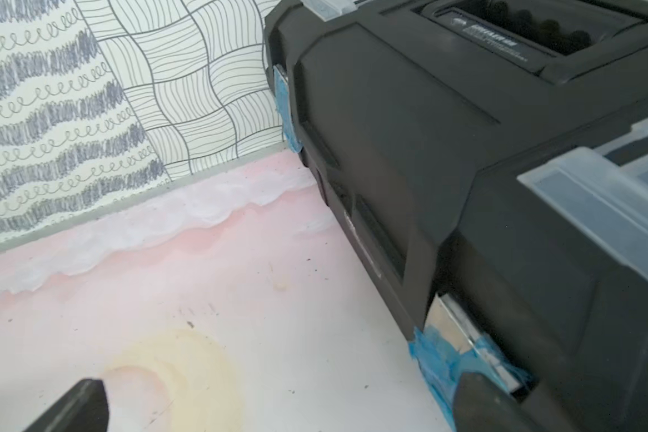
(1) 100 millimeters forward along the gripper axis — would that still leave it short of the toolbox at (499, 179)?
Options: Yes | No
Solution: No
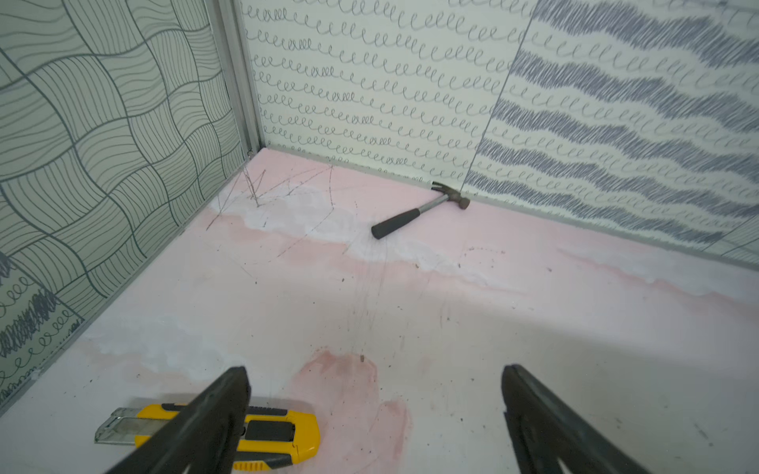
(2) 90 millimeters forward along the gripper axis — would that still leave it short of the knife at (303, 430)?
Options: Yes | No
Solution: No
